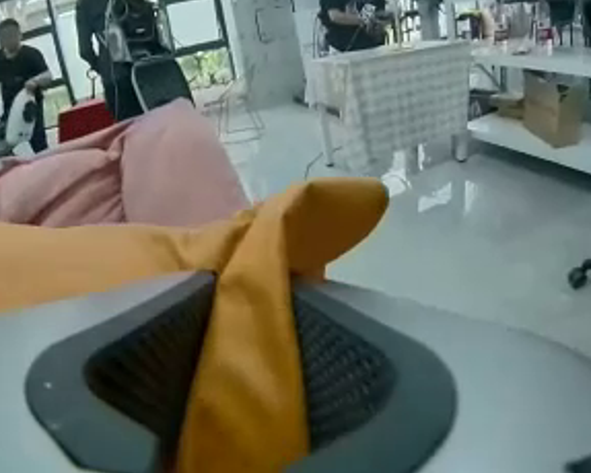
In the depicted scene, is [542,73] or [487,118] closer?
[542,73]

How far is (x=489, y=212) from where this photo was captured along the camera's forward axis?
1510 mm

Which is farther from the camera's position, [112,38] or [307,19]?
[307,19]

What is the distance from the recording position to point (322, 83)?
66.65 inches

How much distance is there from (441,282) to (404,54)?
1.11m

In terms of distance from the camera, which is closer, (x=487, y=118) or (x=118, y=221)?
(x=118, y=221)

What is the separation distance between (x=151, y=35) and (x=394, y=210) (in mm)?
1581

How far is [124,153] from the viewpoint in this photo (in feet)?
1.16

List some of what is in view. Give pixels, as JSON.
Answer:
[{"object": "pillow", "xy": [244, 360]}]

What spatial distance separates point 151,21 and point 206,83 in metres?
3.35

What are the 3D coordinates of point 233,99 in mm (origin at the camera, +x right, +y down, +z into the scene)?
(-897, -1969, 4167)

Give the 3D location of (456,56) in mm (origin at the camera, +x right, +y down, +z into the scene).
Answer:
(964, -950, 1493)

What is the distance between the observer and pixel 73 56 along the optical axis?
3253 millimetres

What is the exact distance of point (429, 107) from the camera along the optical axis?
1600mm

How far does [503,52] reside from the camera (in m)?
1.47

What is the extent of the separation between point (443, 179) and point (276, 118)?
2342 millimetres

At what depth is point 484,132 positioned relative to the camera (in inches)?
70.70

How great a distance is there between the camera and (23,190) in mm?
295
